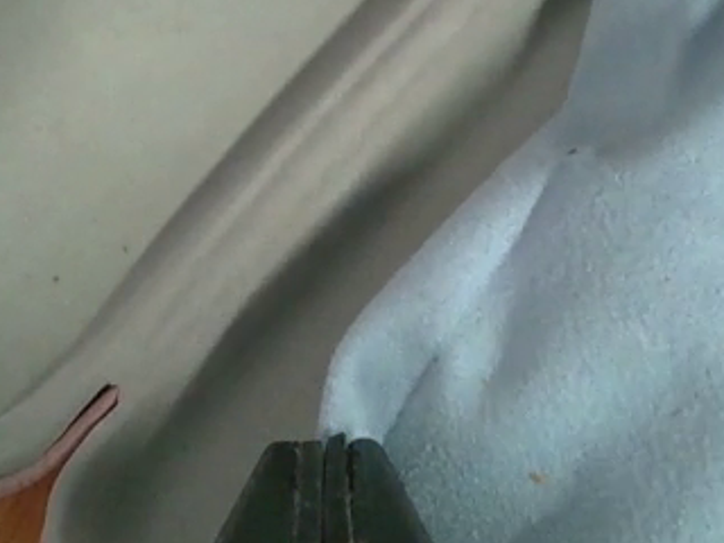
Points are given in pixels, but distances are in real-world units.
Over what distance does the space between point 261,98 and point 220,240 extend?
0.02 m

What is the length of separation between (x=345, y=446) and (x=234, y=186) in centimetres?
4.0

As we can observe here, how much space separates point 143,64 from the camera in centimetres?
11.6

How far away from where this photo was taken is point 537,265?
105mm

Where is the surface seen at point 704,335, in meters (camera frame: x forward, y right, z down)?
(0.101, 0.038, 0.007)

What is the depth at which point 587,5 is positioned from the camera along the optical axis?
11.7 cm

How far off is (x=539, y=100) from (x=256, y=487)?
6.2cm

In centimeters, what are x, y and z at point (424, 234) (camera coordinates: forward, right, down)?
(11.4, 0.8, -0.5)

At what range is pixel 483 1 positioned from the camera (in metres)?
0.12

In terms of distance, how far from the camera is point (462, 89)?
0.382 ft

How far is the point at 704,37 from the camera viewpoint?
4.34 inches

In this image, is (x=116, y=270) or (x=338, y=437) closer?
(x=338, y=437)

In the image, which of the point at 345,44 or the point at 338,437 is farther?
the point at 345,44

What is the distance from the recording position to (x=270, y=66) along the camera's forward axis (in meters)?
0.12

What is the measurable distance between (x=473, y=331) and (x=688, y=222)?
2.8 cm

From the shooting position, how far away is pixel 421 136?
0.379 feet

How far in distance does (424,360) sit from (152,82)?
5.2cm

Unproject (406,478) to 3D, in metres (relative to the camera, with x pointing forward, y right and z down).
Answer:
(0.104, 0.005, 0.023)

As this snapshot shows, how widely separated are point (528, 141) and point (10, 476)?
77 mm

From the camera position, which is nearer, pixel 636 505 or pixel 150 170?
pixel 636 505

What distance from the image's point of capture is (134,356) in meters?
0.11
